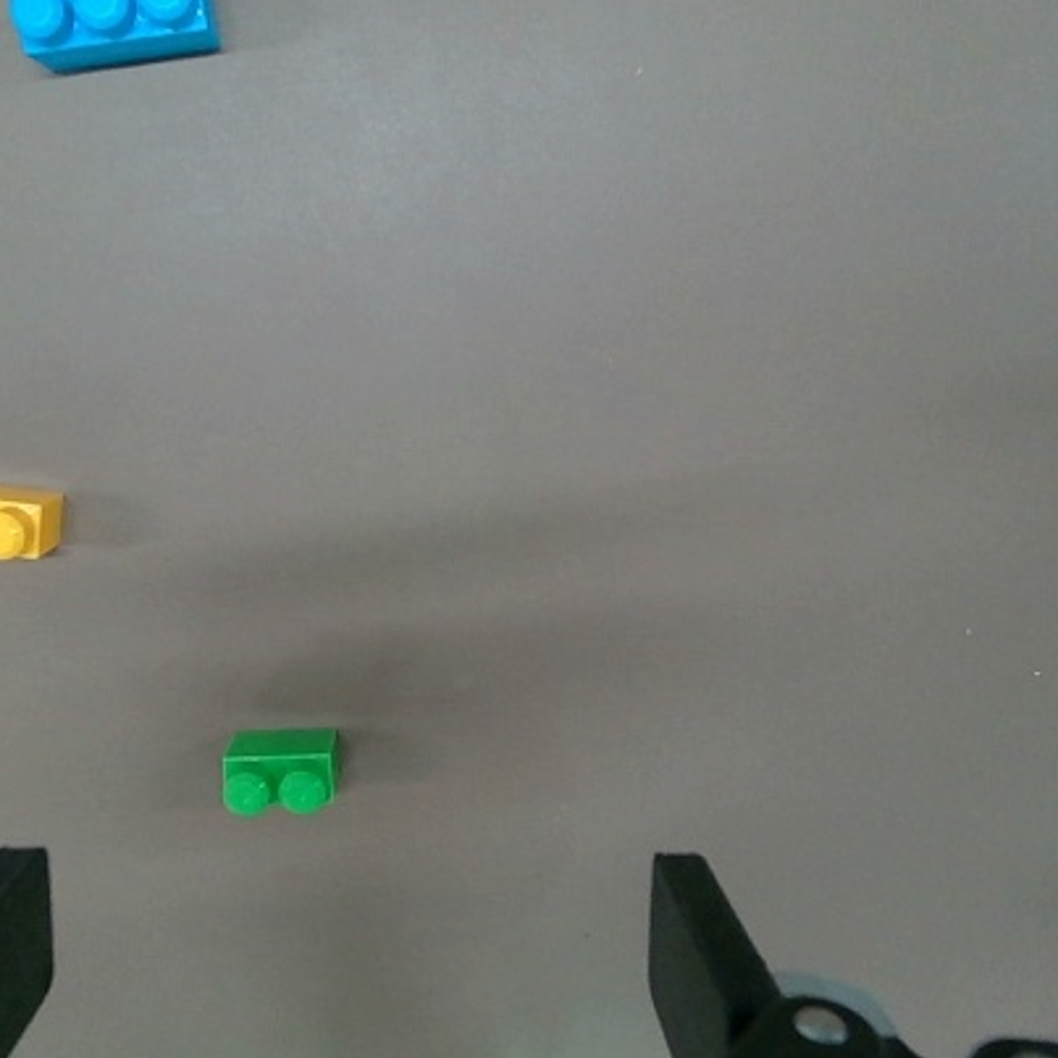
Tell me the distance from the viewpoint to the block @ (93, 19).
[A] 0.502m
[B] 0.895m
A
I'm wondering how far the block @ (93, 19) is from the green brick @ (292, 767).
[A] 0.579m
[B] 0.412m
B
Longest side of the green brick — how long?
[A] 0.126m
[B] 0.066m
B
